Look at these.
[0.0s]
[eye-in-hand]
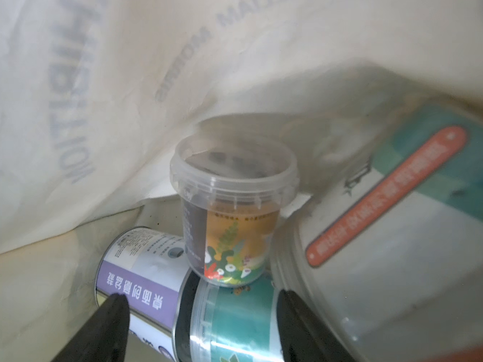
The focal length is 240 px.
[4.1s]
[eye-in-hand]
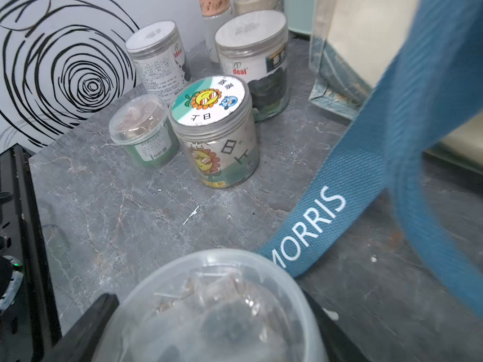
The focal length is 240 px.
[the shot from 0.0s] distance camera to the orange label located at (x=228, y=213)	0.114m
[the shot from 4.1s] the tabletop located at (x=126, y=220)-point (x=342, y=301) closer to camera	Point (x=342, y=301)
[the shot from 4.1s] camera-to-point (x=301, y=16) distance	0.389m
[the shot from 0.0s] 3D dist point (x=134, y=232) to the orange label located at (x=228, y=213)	0.105m
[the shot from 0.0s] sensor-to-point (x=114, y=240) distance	0.179m
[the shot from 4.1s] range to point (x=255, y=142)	0.270m
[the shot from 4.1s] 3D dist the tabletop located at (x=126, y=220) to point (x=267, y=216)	0.162m
